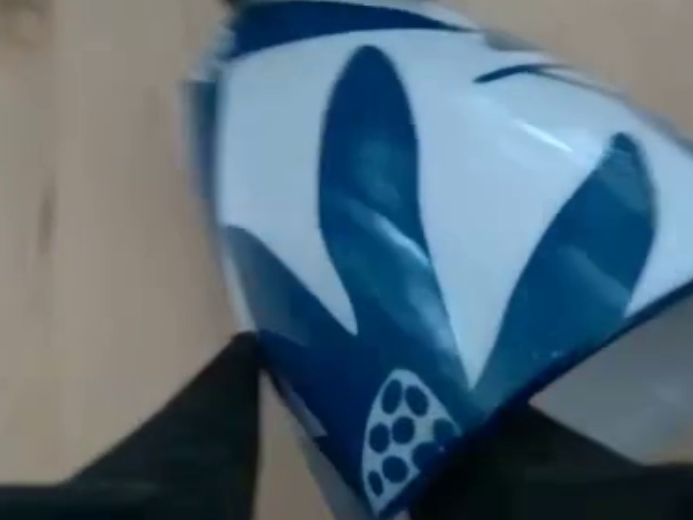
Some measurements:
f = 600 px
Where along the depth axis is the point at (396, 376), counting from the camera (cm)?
Depth: 6.7 centimeters.
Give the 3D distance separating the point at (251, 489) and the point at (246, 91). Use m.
~0.059 meters
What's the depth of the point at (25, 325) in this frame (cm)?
It's 16.8 centimeters away.
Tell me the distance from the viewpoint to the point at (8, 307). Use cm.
Roughly 17.0 centimeters from the viewpoint.
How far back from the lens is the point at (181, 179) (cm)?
18.7 centimeters, roughly.
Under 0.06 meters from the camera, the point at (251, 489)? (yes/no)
no
